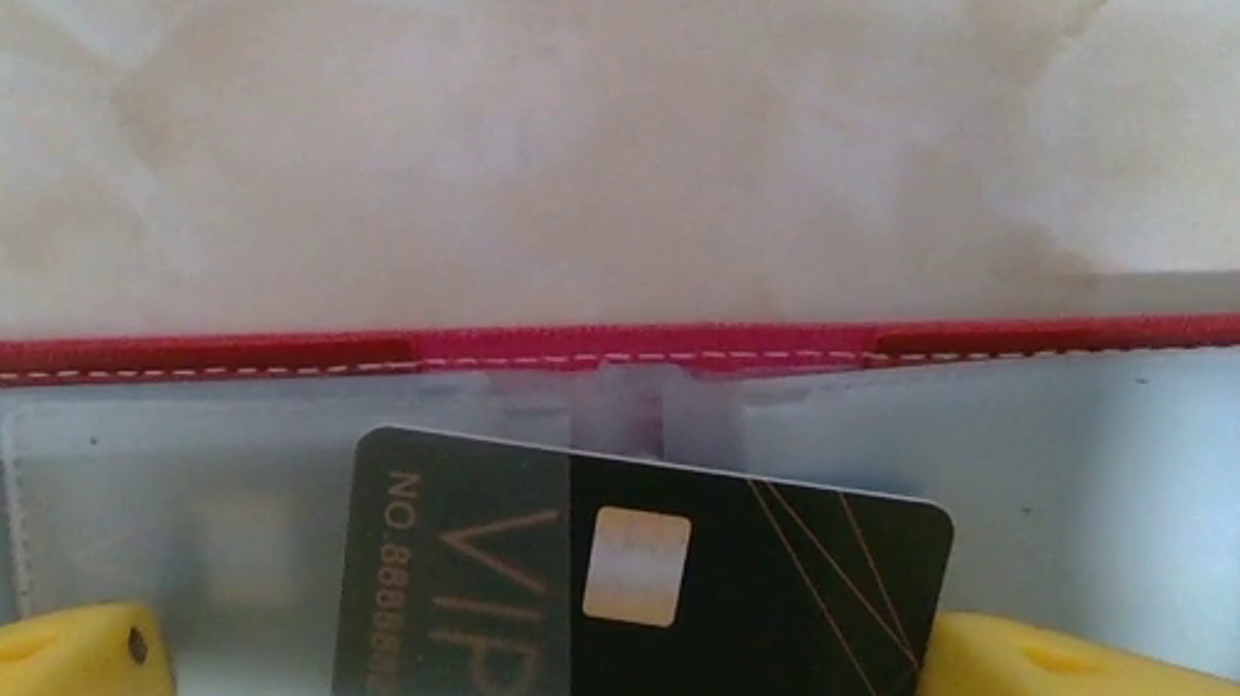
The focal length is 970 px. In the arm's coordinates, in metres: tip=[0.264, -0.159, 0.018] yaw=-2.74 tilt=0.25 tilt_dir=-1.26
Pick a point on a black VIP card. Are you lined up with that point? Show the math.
Black VIP card: at (739, 689)
Going straight down, the gripper lands at: (533, 653)
Gap right in the picture ≈ 0.018 m
Gap up in the picture ≈ 0.000 m
Picture right, in the arm's axes = (cos(yaw), sin(yaw)) = (cos(-2.74), sin(-2.74)) = (-0.920, -0.391)
Picture up, in the arm's axes = (-sin(yaw), cos(yaw)) = (0.391, -0.920)
Move = gap right × picture right + gap up × picture up = 0.018 × (-0.920, -0.391) + 0.000 × (0.391, -0.920) = (-0.017, -0.007) m
Goal = tip + move = (0.264, -0.159) + (-0.017, -0.007) = (0.247, -0.166) m
Distance to move = √((-0.017)² + (-0.007)²) = 0.018 m
Lined up (within 0.02 m)? 0.018 < 0.02, so yes
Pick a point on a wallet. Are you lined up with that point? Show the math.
Wallet: at (126, 370)
Going straight down, the gripper lands at: (533, 653)
Gap right in the picture ≈ -0.040 m
Gap up in the picture ≈ 0.027 m
Picture right, in the arm's axes = (cos(yaw), sin(yaw)) = (cos(-2.74), sin(-2.74)) = (-0.920, -0.391)
Picture up, in the arm's axes = (-sin(yaw), cos(yaw)) = (0.391, -0.920)
Move = gap right × picture right + gap up × picture up = -0.040 × (-0.920, -0.391) + 0.027 × (0.391, -0.920) = (0.047, -0.009) m
Goal = tip + move = (0.264, -0.159) + (0.047, -0.009) = (0.311, -0.168) m
Distance to move = √(0.047² + (-0.009)²) = 0.048 m
Lined up (within 0.02 m)? 0.048 ≥ 0.02, so no
